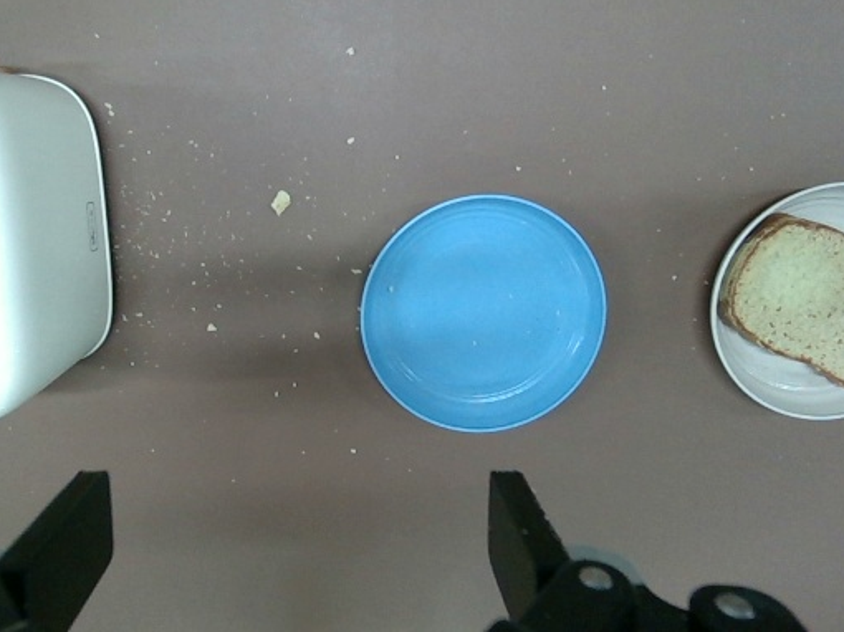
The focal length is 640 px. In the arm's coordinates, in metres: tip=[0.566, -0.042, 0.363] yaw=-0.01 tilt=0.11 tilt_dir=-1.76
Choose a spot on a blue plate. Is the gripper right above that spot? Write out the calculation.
Blue plate: pixel (482, 313)
Where the gripper would land: (339, 231)
Offset right in the image ≈ 0.119 m
Offset up in the image ≈ -0.070 m
Image right, in the arm's axes = (cos(yaw), sin(yaw)) = (cos(-0.01), sin(-0.01)) = (1.000, -0.010)
Image up, in the arm's axes = (-sin(yaw), cos(yaw)) = (0.010, 1.000)
Move = offset right × image right + offset up × image up = 0.119 × (1.000, -0.010) + (-0.070) × (0.010, 1.000) = (0.118, -0.071) m
New position = tip + move = (0.566, -0.042) + (0.118, -0.071) = (0.684, -0.113) m
Length of the move = √(0.118² + (-0.071)²) = 0.138 m
Lined up (within 0.02 m)? 0.138 ≥ 0.02, so no
